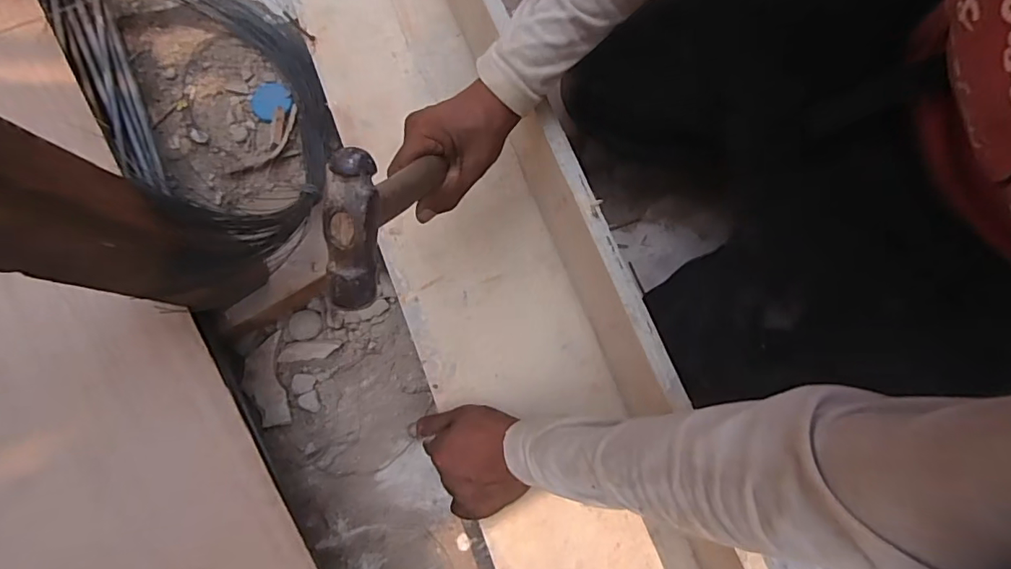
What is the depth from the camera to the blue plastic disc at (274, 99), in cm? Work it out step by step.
Edges: (249, 102), (293, 102)
Physical size across the line of sight: about 5.8 cm
Apparent size = 293 - 249 = 44 px
Focal length: about 520 px
Depth = focal length * physical size / apparent size = 520 * 5.8 / 44 = 68.5 cm
